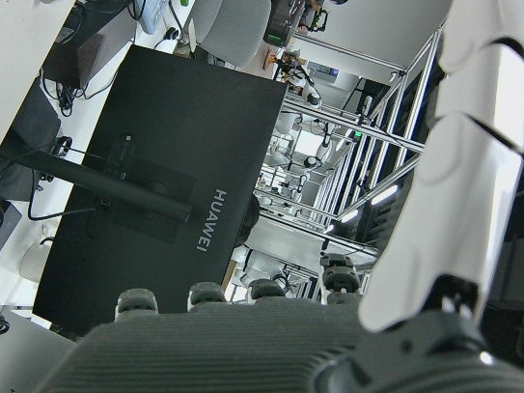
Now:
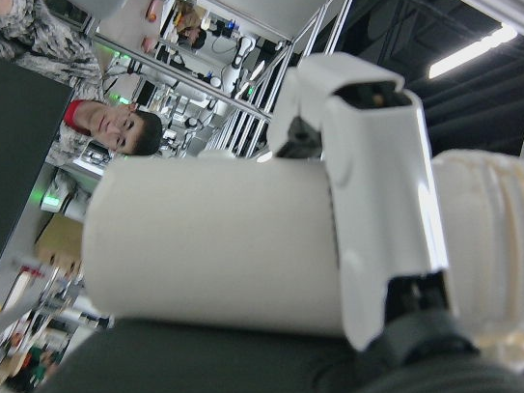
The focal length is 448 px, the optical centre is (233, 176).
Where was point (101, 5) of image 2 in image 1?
[239, 54]
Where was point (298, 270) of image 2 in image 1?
out of view
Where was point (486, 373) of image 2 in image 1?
on the gripper
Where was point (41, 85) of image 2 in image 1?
[264, 84]
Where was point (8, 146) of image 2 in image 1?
[244, 132]
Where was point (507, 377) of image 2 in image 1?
on the gripper
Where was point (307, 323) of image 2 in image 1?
out of view
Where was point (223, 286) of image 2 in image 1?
out of view
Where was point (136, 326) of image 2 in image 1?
on the gripper
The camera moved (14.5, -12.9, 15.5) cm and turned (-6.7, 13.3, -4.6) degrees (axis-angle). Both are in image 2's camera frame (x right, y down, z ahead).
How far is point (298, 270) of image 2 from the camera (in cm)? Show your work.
In image 1: out of view, so can't triangulate
Depth ≈ 10.7 cm
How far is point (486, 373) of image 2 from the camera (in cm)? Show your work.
In image 1: it moves with the camera, so can't triangulate
Depth ≈ 7.8 cm
